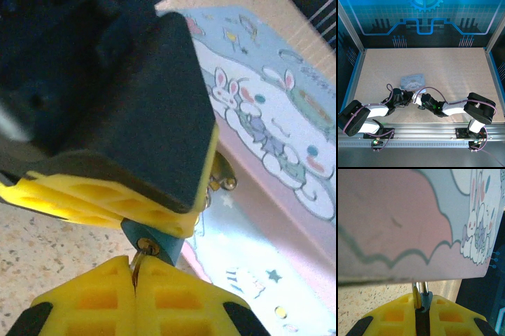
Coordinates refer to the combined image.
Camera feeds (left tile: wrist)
Question: I'd like to know the vertical offset, gripper frame, from my fingers' line to the padlock located at [157, 241]. Tell me briefly.
Answer: Approximately 0.5 inches up.

Question: how far left-right is the padlock located at [157, 241] relative to the hand
Tell me briefly.
Answer: Best guess: 0.3 inches to the right.

Question: Vertical misalignment, gripper frame, to the key located at [138, 261]: how much and which way? Answer in a sentence.
Answer: Offset is 0.3 inches up.

Question: How far away from the viewer does the key located at [138, 261] sit? Tell me briefly.
Answer: Depth: 3.4 inches.

